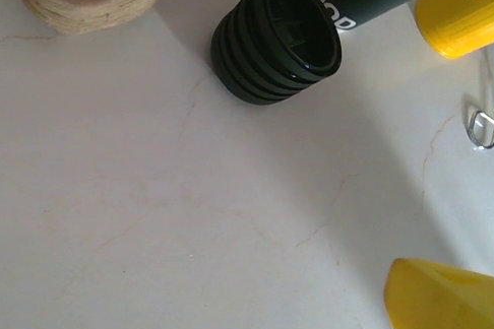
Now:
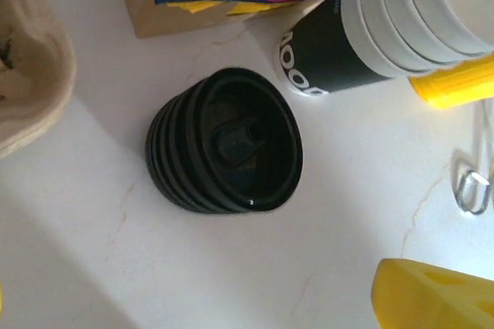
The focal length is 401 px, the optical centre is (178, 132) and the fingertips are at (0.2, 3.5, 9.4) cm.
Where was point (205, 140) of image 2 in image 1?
[272, 19]
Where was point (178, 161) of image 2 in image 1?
[249, 41]
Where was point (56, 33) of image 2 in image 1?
out of view
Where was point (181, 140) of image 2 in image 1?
[250, 20]
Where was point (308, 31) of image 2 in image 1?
out of view
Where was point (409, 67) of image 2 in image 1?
out of view
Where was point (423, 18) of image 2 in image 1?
out of view
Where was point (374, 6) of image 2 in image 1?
out of view
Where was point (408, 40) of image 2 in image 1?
out of view
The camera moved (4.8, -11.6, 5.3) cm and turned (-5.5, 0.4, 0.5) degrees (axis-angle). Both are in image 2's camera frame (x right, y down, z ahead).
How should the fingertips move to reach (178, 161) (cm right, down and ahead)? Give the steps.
Same point in image 1: (249, 41)
Lens distortion: small
Corrected for the turn = (249, 41) rotated by (5.5, -0.4, -0.5) degrees = (247, -1)
Parallax in y = -1 - 161 = -162 px
Pixels from centre = -1 - 132 = -133 px
Depth = (focal length · move down - pixels from centre · move ahead) / parallax = (401 · (-11.6) - (-133) · 5.3) / (-162) = (-4651.6 - (-704.9)) / (-162) = -3946.7 / (-162) = 24.4 cm
Right of the camera = (x - centre x) · depth / focal length = (178 - 178) · 24.4 / 401 = 0.0 cm
Down from the camera = (y - centre y) · depth / focal length = (161 - 132) · 24.4 / 401 = 1.8 cm
Offset = (right, down, depth) - fingertips = (0.0, 1.8, 24.4) - (0.2, 3.5, 9.4) = (-0.2, -1.7, 15.0) cm
Would the fingertips close on that exact spot? no
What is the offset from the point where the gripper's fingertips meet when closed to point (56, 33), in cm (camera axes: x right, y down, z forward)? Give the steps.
Same point in image 1: out of view, so can't triangulate
Estimated depth ≈ 20.5 cm
Right of the camera = (x - centre x) · depth / focal length = (56 - 178) · 20.5 / 401 = -6.2 cm
Down from the camera = (y - centre y) · depth / focal length = (33 - 132) · 20.5 / 401 = -5.1 cm
Offset = (right, down, depth) - fingertips = (-6.2, -5.1, 20.5) - (0.2, 3.5, 9.4) = (-6.4, -8.6, 11.1) cm
Would the fingertips close on that exact spot? no
